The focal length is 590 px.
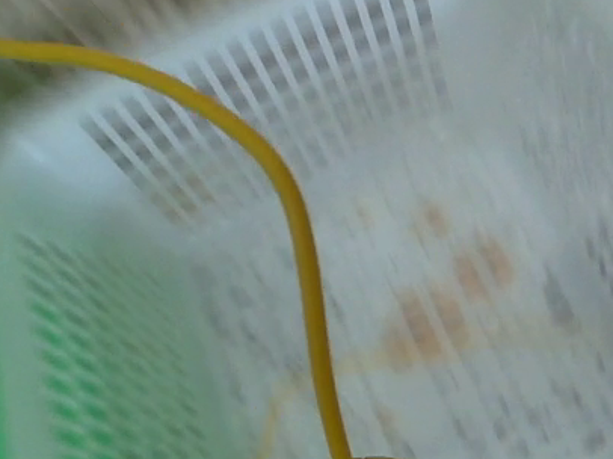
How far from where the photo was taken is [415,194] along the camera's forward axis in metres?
0.311

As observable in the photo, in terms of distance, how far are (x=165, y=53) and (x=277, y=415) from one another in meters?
0.174

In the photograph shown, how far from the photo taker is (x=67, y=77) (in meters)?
0.322

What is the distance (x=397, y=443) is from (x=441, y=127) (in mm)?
165

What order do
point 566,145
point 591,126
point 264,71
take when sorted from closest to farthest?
point 591,126, point 566,145, point 264,71

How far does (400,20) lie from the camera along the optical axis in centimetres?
27.2

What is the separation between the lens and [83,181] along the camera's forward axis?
0.282m

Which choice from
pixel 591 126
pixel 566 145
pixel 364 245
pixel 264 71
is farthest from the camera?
pixel 364 245

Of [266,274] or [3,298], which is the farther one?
[266,274]

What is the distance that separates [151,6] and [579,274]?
0.248 metres

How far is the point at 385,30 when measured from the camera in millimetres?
275

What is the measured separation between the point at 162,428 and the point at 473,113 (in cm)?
21.8

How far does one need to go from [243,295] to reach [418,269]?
0.094 m

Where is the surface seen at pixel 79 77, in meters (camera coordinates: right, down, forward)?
(-0.118, -0.079, 0.324)

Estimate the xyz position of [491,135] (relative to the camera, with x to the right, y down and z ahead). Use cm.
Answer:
(9.8, -5.0, 30.7)

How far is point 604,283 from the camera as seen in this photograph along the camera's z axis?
25.5 cm

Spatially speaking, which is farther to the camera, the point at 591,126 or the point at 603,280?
the point at 603,280

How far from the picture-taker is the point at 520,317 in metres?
0.271

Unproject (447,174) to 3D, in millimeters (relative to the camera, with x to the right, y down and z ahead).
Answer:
(75, -29, 310)

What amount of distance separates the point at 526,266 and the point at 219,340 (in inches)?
6.31

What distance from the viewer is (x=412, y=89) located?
30.5cm

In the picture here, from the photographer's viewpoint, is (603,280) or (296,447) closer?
(603,280)

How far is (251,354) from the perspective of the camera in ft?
0.993
